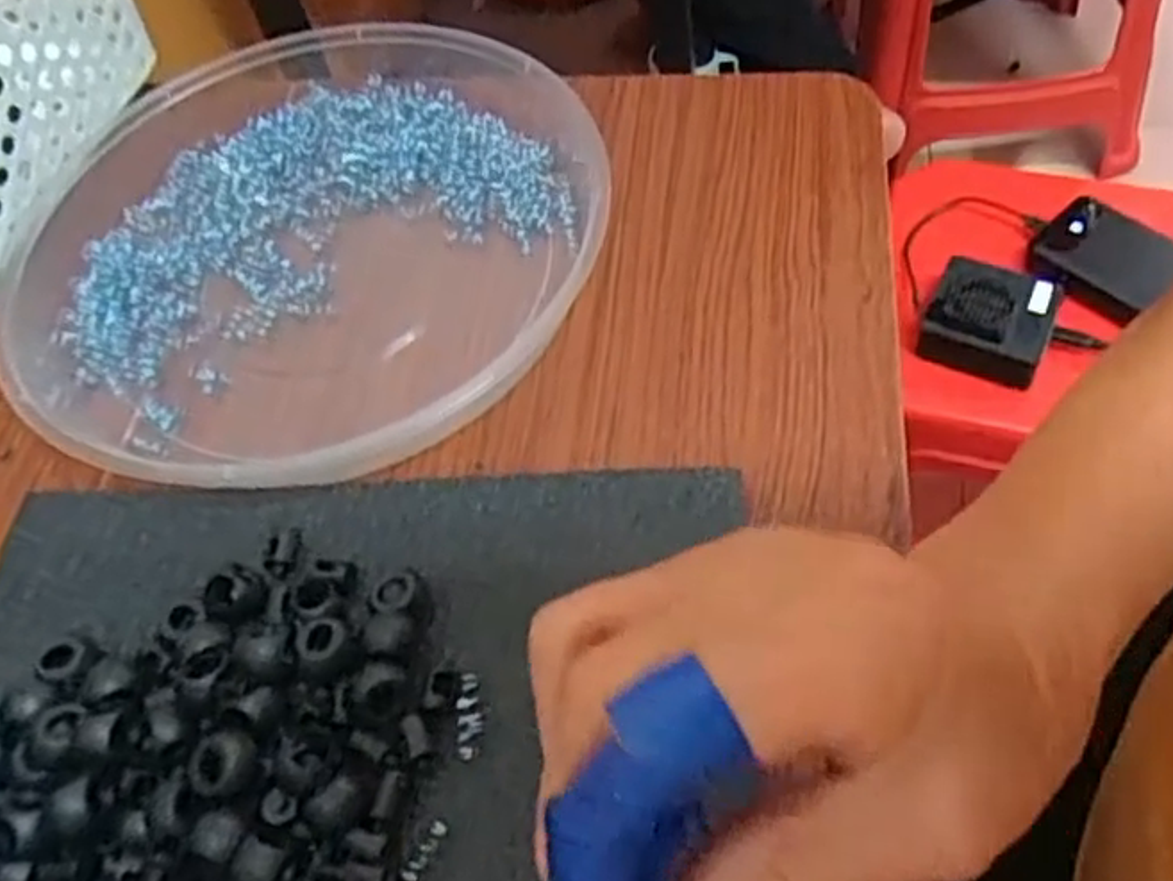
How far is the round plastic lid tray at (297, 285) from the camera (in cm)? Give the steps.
Opposite edges: (6, 259), (599, 255)
Physical size ~ 24.1 cm
Size in the image = sqrt((599 - 6)**2 + (259 - 255)**2) = 593 px
Focal length ~ 1040 px
Depth = focal length * physical size / size in the image = 1040 * 24.1 / 593 = 42.3 cm
